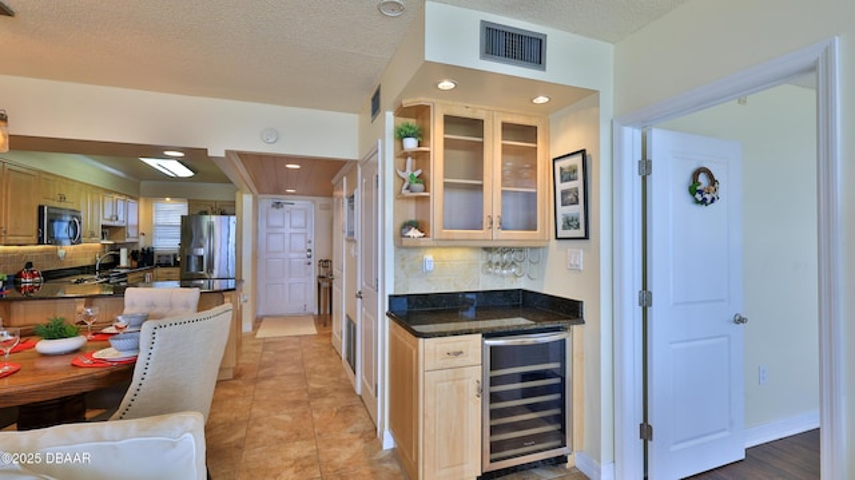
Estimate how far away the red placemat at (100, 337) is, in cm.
227.7
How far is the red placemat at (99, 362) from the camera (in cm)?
184.7
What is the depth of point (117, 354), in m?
1.930
